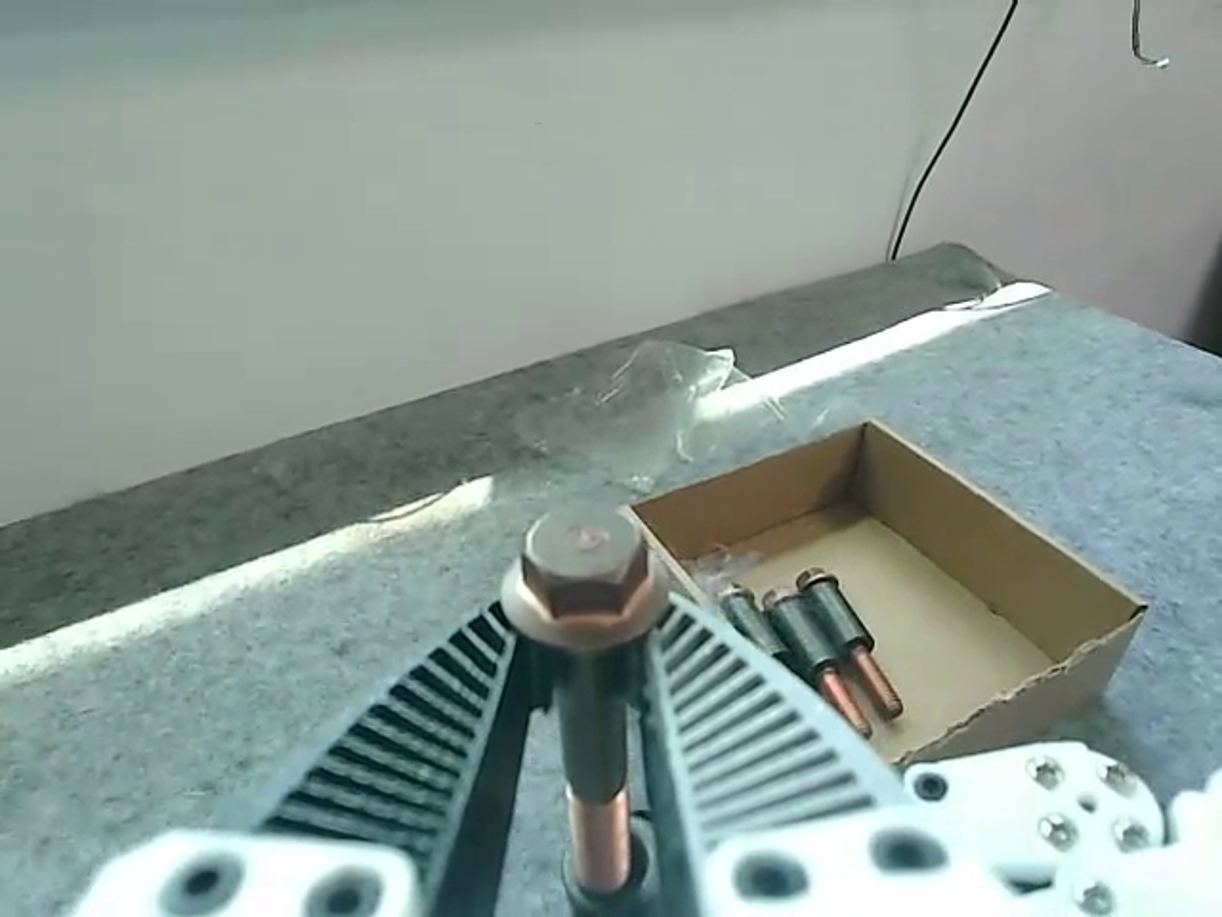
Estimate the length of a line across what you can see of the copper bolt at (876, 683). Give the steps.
Physical size ≈ 3.2 cm
Opposite edges: (854, 646), (896, 717)
Apparent size = √((896 − 854)² + (717 − 646)²) = 82 px
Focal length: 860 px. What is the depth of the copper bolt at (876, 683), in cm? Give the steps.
Distance from the camera = focal length × physical size ÷ apparent size = 860 × 3.2 ÷ 82 = 33.6 cm
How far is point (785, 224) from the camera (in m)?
0.639
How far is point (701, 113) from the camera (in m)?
0.548
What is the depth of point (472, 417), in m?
0.529
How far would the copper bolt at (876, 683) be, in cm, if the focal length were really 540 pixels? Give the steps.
Distance from the camera = focal length × physical size ÷ apparent size = 540 × 3.2 ÷ 82 = 21.1 cm
